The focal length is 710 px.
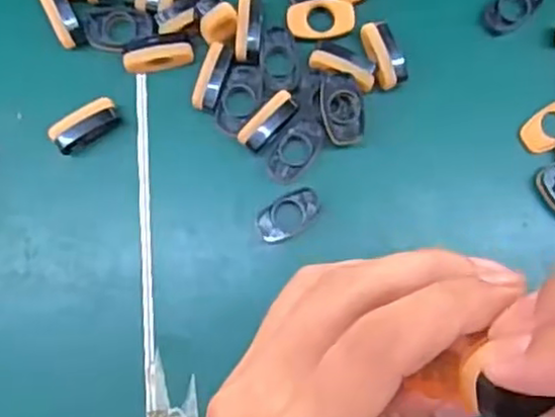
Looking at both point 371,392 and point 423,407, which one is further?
point 423,407

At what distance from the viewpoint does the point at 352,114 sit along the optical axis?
0.33 meters

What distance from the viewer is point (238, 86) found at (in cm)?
34.0

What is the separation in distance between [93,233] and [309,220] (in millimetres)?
104

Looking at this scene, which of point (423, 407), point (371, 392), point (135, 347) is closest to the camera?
point (371, 392)

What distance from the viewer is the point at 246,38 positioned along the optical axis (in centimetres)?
33.5

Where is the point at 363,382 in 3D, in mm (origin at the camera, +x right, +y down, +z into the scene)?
(20, 40, 164)

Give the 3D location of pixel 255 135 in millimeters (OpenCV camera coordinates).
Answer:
(-10, -34, 328)

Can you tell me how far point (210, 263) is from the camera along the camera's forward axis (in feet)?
1.12

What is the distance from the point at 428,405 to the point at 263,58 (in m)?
0.20

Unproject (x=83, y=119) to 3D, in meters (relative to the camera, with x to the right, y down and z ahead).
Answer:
(-0.090, -0.041, 0.330)

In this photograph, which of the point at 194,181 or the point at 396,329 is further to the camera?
the point at 194,181

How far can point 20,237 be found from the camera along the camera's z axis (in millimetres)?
342

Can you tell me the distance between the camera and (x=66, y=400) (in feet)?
1.08

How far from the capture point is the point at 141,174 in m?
0.34

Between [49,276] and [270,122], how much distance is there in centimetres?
12.7

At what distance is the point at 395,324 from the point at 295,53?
0.20 meters

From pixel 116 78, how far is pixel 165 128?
0.03 meters

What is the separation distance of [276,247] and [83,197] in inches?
3.78

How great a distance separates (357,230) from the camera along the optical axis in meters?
0.35

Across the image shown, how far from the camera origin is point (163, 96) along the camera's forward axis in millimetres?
348

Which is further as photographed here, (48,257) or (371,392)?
(48,257)

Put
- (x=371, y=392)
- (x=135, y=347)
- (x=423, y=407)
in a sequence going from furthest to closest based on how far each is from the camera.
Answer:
(x=135, y=347)
(x=423, y=407)
(x=371, y=392)
